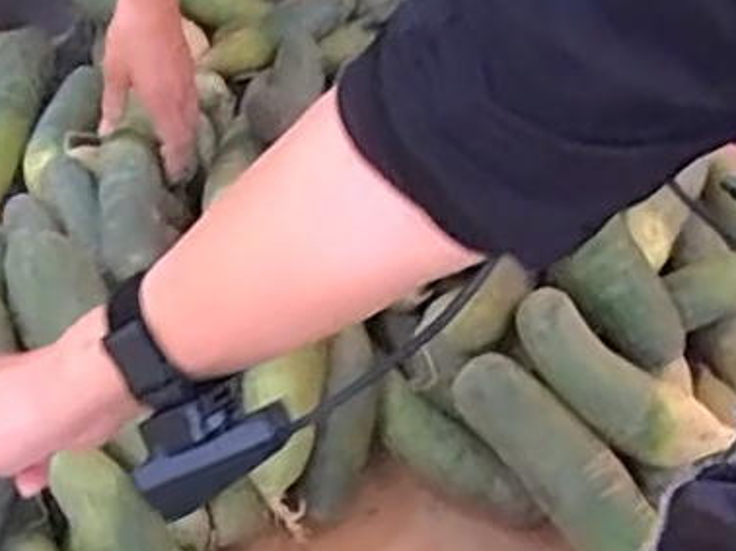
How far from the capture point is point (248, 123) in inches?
39.91

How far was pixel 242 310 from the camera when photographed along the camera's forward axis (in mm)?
451

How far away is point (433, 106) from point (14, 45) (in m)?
0.887

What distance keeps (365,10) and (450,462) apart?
592mm

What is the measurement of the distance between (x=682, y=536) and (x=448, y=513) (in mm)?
483

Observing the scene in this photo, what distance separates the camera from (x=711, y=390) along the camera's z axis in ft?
3.089

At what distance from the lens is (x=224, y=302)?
44.9 centimetres

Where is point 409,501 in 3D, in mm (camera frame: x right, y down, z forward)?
(32, 177, 881)

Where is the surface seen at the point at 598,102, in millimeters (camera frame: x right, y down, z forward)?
(61, -46, 313)

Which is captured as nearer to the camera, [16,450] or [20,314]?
[16,450]

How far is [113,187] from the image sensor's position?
912mm

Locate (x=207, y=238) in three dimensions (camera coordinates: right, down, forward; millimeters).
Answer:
(-66, -15, 460)

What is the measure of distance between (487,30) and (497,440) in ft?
1.717

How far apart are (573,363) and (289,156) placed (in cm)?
47.1

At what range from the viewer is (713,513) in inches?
15.87

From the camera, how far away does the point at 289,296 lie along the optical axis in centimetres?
44.5

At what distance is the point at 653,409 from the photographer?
82.9 cm

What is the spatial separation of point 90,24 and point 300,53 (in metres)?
0.227

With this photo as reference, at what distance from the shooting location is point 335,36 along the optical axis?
3.944 ft
